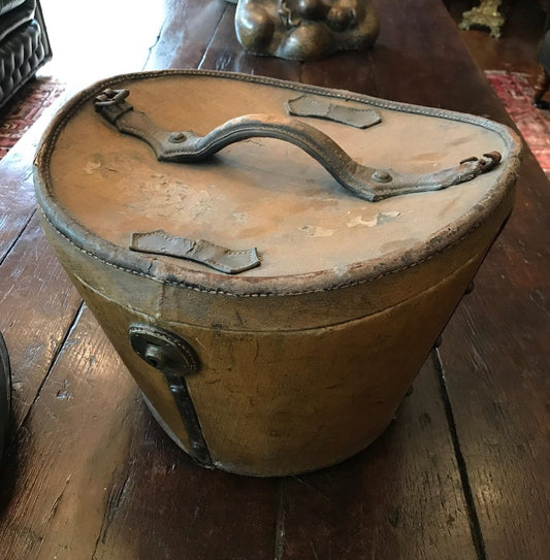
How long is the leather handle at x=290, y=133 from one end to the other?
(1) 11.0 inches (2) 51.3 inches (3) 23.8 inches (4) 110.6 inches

1

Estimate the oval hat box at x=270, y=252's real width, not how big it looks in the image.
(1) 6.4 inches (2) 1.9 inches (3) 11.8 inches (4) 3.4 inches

3

